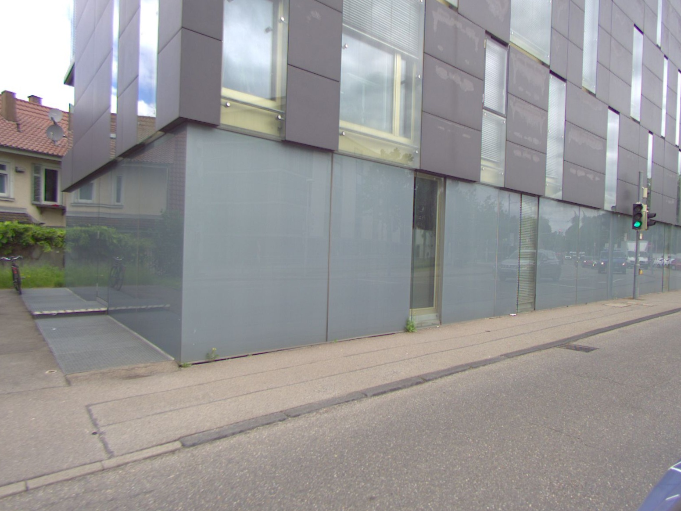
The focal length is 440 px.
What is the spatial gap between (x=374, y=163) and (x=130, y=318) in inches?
212

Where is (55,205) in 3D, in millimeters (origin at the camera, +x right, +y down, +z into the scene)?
(-13570, -2280, 20557)

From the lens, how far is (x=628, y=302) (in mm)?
13263

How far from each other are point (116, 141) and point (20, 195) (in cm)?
1558

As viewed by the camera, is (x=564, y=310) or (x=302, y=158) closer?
(x=302, y=158)

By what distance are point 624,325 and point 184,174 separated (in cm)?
929

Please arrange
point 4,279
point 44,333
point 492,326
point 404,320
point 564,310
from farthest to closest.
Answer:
point 4,279, point 564,310, point 492,326, point 404,320, point 44,333

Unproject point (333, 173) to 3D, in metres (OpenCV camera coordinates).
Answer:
(-0.12, -1.29, 7.10)

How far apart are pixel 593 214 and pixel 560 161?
104 inches

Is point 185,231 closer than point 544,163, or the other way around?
point 185,231

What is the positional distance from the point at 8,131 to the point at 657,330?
82.7 ft

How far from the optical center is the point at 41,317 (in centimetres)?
806

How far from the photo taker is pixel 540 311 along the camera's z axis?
10.8 m

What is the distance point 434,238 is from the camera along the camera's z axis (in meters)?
8.97

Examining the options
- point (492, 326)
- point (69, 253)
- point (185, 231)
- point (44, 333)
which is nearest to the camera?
point (185, 231)

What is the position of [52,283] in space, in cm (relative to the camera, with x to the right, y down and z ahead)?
(-926, 87, 1391)

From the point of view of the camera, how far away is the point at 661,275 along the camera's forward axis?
18.0 meters

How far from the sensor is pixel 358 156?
292 inches

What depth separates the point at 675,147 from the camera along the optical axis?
18.3 metres

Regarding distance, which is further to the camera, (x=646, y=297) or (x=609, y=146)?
(x=646, y=297)

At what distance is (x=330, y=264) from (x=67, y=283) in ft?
37.0

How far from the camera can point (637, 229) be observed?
1603 cm

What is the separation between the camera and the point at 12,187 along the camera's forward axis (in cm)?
1930
